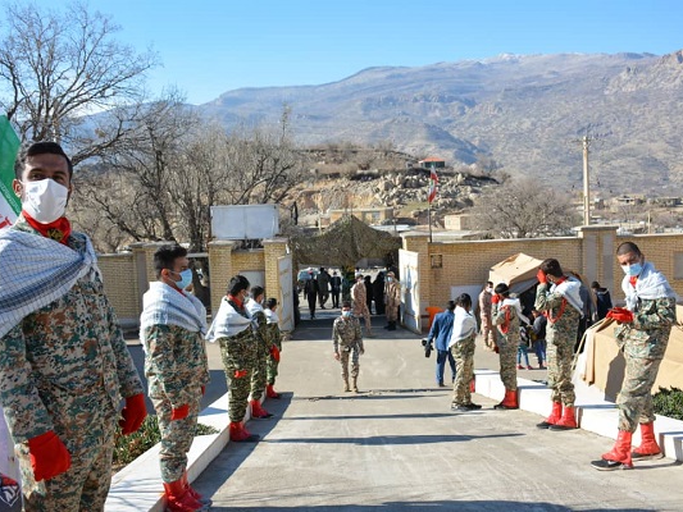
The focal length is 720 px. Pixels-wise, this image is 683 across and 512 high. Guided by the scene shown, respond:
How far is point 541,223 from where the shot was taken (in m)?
41.5

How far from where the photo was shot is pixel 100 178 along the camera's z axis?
24358mm

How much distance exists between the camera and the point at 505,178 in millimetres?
76516

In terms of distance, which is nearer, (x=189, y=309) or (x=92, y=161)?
(x=189, y=309)

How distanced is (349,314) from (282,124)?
21.8 metres

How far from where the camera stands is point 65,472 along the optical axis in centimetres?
320

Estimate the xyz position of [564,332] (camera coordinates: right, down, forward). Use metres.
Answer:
(2.43, 0.83, 7.91)

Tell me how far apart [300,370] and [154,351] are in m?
11.5

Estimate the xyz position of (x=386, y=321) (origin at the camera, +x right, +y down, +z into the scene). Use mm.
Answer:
(1421, 2090, 22887)

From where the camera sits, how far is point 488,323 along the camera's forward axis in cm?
1687

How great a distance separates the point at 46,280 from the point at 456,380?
8.16m

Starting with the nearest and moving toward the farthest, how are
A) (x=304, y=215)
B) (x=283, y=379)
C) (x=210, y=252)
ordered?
(x=283, y=379) < (x=210, y=252) < (x=304, y=215)

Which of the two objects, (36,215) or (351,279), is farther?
(351,279)

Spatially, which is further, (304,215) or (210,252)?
(304,215)

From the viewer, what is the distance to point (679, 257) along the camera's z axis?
21.5m

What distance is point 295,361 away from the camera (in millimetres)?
17492

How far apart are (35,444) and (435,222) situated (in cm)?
5725

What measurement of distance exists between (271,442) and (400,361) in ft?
30.8

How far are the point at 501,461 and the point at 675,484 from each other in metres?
1.44

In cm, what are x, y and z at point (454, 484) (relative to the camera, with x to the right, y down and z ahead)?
(87, 176, 558)

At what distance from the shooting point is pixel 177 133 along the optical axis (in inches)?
1014

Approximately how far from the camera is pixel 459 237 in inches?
1445

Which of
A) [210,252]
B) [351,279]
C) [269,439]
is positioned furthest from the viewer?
[351,279]
